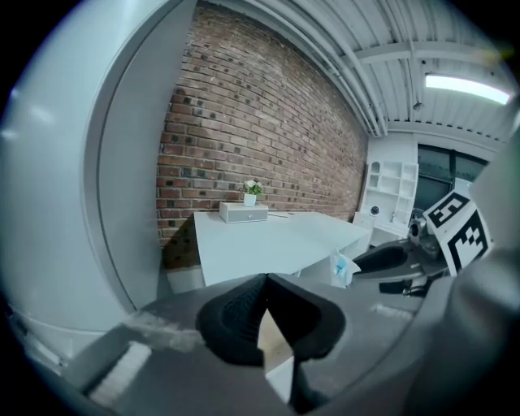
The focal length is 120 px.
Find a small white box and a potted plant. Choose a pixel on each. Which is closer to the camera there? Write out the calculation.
Small white box: pixel (231, 213), depth ≈ 55.9 cm
Potted plant: pixel (252, 188), depth ≈ 64.1 cm
Compare the depths: 55.9 < 64.1
Answer: small white box
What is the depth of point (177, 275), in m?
0.65
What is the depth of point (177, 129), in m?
0.49
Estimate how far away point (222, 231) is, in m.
0.47
